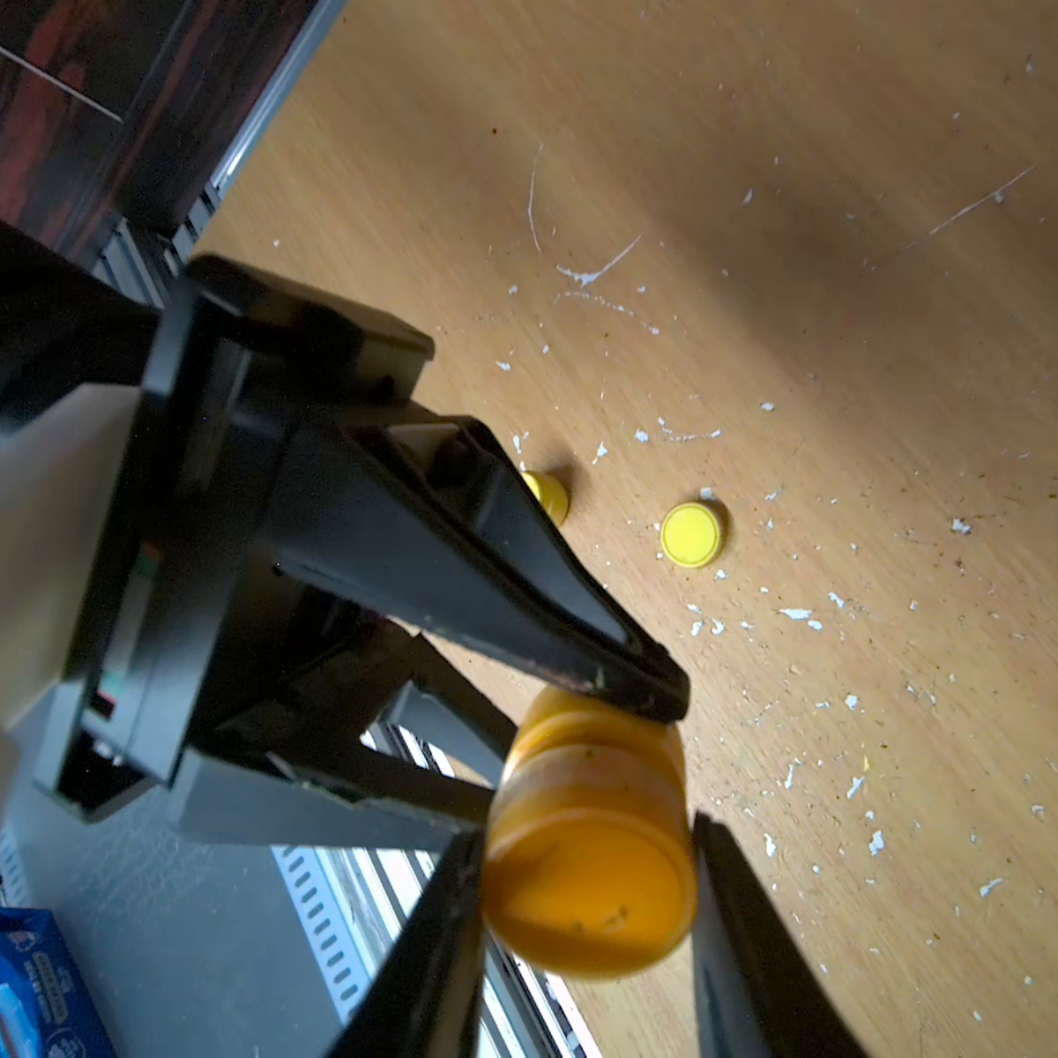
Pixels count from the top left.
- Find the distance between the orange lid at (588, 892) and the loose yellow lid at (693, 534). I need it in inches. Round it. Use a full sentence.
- The vector from the orange lid at (588, 892) to the loose yellow lid at (693, 534) has a length of 10 inches.
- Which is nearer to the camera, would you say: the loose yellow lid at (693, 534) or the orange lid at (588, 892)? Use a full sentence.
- In the depth comparison of the loose yellow lid at (693, 534) and the orange lid at (588, 892), the closer one is the orange lid.
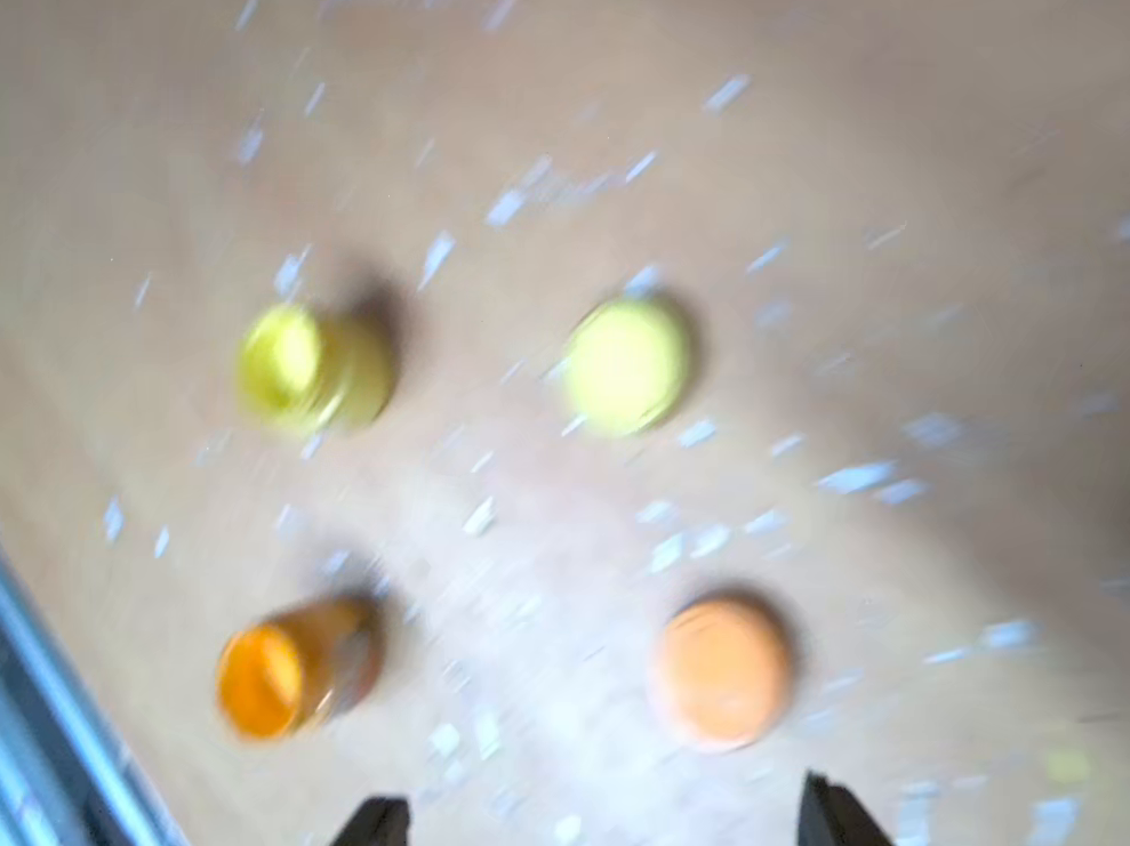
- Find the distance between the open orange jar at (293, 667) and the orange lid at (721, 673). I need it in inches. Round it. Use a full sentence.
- The vector from the open orange jar at (293, 667) to the orange lid at (721, 673) has a length of 5 inches.
